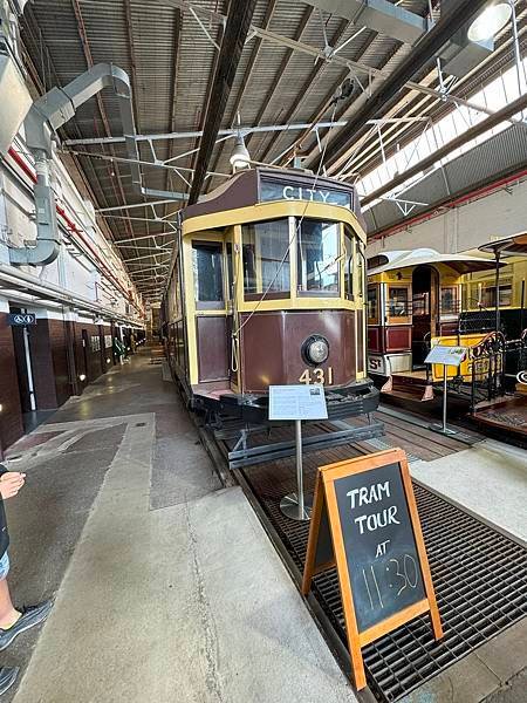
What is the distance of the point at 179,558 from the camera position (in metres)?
2.18

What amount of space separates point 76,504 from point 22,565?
77 centimetres

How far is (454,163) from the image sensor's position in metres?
8.88

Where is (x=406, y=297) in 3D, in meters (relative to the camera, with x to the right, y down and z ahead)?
(3.03, -1.15, 6.46)

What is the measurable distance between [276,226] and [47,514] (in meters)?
3.48

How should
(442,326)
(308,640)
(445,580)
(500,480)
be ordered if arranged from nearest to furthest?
(308,640), (445,580), (500,480), (442,326)

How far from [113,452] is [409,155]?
1082cm

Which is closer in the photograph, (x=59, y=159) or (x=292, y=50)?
(x=292, y=50)

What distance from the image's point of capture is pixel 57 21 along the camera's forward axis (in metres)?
4.08

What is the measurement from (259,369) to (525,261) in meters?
8.42

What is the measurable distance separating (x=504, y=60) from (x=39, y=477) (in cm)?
1002

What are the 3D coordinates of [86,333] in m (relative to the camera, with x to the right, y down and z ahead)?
(-5.47, -0.56, 9.44)

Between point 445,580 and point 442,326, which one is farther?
point 442,326

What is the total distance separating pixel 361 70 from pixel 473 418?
589cm

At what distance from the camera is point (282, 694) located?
133 cm

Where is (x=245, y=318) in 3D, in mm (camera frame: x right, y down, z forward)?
(-192, -354, 3244)

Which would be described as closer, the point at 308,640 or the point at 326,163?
the point at 308,640

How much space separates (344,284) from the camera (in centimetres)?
341

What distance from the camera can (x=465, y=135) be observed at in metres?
6.04

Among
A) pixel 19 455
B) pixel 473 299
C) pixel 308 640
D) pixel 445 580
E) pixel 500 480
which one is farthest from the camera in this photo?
pixel 473 299

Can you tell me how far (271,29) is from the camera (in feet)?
15.2

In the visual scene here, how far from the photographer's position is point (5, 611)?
1.61 meters

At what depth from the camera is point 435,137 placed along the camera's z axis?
25.0 feet
